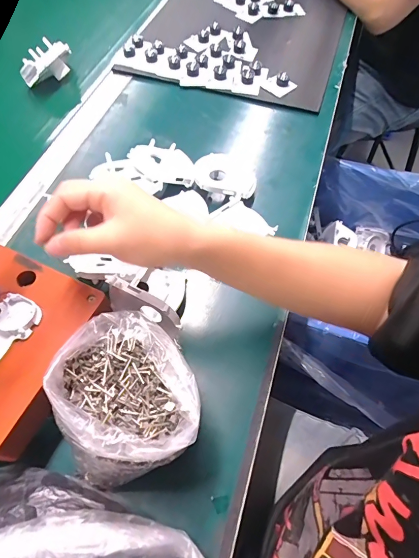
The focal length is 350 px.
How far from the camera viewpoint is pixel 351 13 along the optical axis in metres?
0.71

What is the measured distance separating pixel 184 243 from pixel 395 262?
0.666ft

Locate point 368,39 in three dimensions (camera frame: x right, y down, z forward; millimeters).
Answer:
(376, -565, 827)

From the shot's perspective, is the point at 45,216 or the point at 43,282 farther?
the point at 43,282

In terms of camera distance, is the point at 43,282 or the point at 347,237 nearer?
the point at 43,282

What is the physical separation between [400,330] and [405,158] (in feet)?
4.91

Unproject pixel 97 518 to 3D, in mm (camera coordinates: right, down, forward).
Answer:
(-82, 176, 259)

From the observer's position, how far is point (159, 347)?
11.02 inches

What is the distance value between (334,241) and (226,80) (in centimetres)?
44.2

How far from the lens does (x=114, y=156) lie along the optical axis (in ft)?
1.66

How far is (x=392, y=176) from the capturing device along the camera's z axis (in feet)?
2.34

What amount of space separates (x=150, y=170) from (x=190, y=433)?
1.072 ft

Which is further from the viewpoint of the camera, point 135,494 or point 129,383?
point 135,494

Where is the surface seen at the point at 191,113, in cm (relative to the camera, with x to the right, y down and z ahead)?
(-2.8, -26.2, 55.7)

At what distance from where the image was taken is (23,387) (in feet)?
0.94

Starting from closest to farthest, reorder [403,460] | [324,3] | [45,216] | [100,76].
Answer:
[403,460] < [45,216] < [100,76] < [324,3]

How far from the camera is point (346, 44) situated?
653mm

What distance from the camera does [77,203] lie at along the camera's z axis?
0.26 metres

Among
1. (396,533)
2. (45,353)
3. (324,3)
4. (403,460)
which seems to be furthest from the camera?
(324,3)

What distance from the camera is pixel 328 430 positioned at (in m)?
0.51

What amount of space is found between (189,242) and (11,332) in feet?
0.57

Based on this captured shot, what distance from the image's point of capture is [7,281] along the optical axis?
0.32 meters

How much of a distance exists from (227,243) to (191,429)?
135mm
